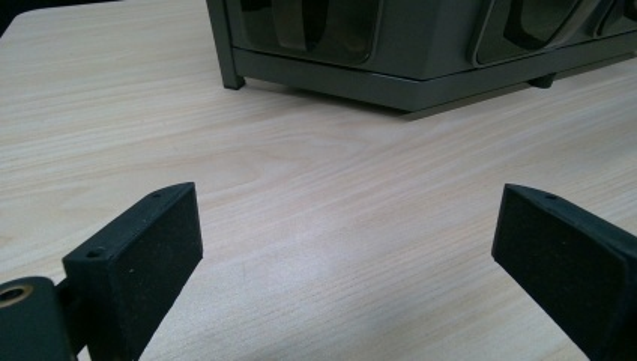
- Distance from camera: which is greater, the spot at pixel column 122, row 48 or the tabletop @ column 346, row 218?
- the spot at pixel column 122, row 48
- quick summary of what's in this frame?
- Two black gripper fingers are apart over a pale wood-grain surface, with the lower part of a dark, angular unit with panels or openings standing at the back.
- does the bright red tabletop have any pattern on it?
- It's not red, it's a pale surface with a wood-grain pattern.
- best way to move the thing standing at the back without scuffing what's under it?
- Lift it so its feet clear the surface instead of dragging it.
